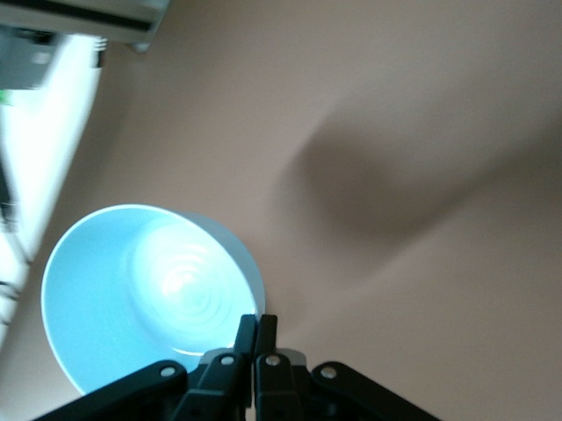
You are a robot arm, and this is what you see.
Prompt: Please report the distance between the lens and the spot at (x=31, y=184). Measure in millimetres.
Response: 519 millimetres.

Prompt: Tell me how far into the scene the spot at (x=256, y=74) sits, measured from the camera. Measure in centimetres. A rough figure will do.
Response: 29 centimetres.

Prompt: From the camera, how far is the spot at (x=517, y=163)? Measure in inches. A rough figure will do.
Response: 9 inches.

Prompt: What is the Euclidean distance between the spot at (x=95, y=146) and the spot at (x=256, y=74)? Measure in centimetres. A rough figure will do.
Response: 25 centimetres.

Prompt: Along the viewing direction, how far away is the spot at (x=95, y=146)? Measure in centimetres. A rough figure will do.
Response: 42 centimetres.

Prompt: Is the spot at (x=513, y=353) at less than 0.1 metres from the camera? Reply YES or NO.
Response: NO.

